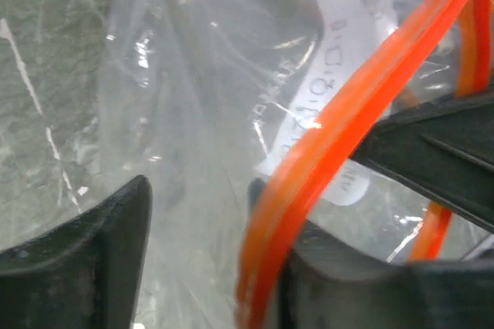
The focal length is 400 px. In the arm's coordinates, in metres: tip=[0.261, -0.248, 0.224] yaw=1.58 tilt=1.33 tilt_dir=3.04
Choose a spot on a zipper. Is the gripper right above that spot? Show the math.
Zipper: pixel (339, 127)
Going straight down, the gripper lands at: (102, 251)
Error right in the picture ≈ 0.013 m
Error up in the picture ≈ -0.001 m
Picture right, in the arm's axes = (cos(yaw), sin(yaw)) = (cos(1.58), sin(1.58)) = (-0.009, 1.000)
Picture up, in the arm's axes = (-sin(yaw), cos(yaw)) = (-1.000, -0.009)
Move = error right · picture right + error up · picture up = 0.013 · (-0.009, 1.000) + (-0.001) · (-1.000, -0.009) = (0.001, 0.013) m
Target = tip + move = (0.261, -0.248) + (0.001, 0.013) = (0.262, -0.235) m
Length of the move = √(0.001² + 0.013²) = 0.013 m
Lined up (within 0.02 m)? 0.013 < 0.02, so yes
